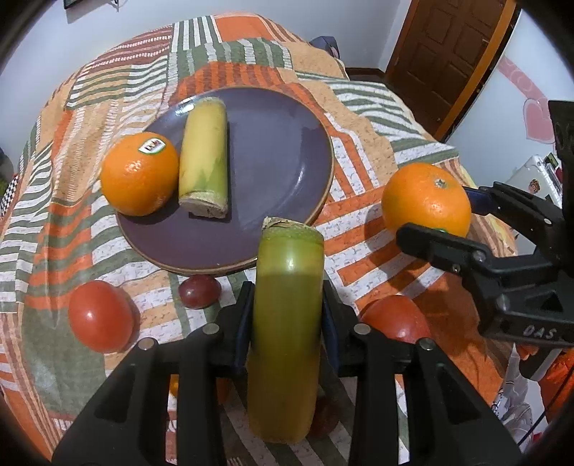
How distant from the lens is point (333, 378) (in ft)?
0.35

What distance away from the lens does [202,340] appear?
0.07 m

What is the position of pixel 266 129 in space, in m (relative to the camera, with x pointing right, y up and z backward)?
(-0.020, 0.092, -0.185)

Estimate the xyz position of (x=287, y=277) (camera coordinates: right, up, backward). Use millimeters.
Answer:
(0, -20, -91)

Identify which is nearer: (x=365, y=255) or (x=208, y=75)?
(x=365, y=255)

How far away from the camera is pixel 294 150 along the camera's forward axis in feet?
0.57

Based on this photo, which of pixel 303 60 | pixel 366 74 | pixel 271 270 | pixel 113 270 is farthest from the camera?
pixel 366 74

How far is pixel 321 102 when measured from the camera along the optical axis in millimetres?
229

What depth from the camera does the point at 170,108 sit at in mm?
186

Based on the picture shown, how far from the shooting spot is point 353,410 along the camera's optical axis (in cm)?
9.7

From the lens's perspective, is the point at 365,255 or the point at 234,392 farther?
the point at 365,255

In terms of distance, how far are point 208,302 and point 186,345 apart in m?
0.06

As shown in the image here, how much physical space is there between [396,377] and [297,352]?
0.08 metres

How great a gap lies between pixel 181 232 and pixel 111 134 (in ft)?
0.70

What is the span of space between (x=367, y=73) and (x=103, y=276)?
226.7 cm

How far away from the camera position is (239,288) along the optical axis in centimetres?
13.3

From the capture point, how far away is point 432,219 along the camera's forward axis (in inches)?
3.90

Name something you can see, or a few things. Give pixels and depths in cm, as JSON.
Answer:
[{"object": "green stalk", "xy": [287, 322], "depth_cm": 8.5}, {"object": "purple plate", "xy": [287, 143], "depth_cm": 17.7}]
